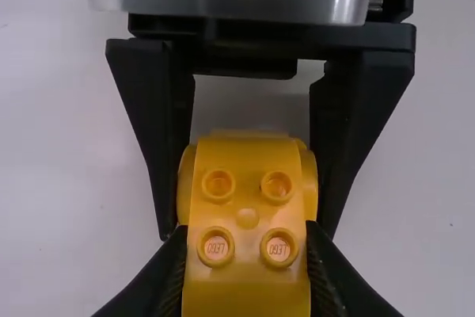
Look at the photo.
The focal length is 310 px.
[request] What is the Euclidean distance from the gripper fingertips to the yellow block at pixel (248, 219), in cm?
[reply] about 1.3 centimetres
